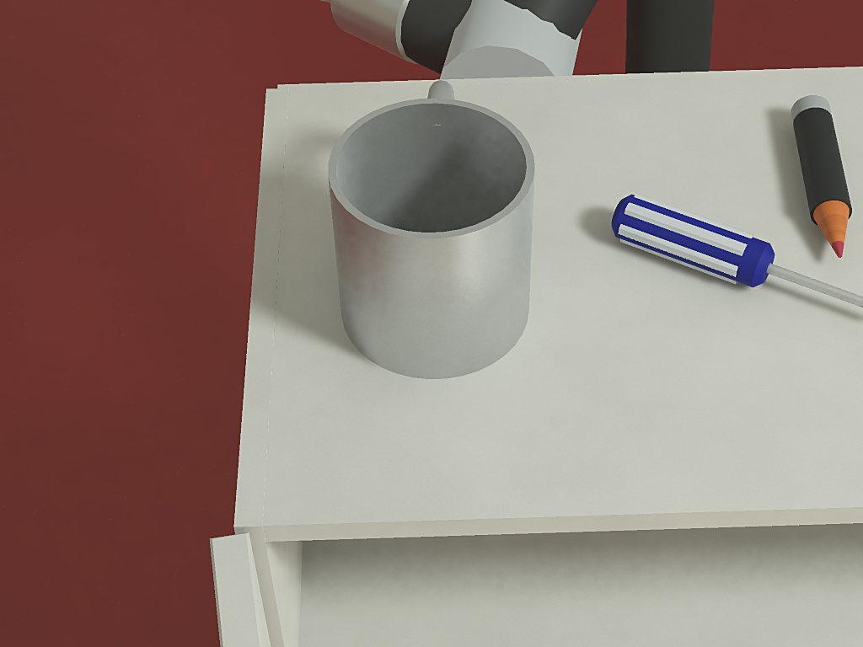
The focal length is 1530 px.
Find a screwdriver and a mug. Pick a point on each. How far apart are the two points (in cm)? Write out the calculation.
Screwdriver: pixel (706, 245), depth ≈ 61.0 cm
Mug: pixel (433, 277), depth ≈ 54.7 cm
Gap in the image plane ≈ 11.0 cm
Depth gap = 61.0 - 54.7 = 6.3 cm
Distance = √(gap in the image plane² + depth gap²) = √(11.0² + 6.3²) = 12.7 cm
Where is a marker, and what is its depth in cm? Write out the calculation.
Location: (822, 168)
Opposite edges: (804, 180), (844, 172)
Size in the image = √((844 - 804)² + (180 - 172)²) = 41 px
True size ≈ 1.6 cm
Depth = focal length · true size / size in the image = 1530 · 1.6 / 41 = 59.7 cm
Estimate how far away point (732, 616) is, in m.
0.676
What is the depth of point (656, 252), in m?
0.626
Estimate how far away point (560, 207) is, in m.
0.651
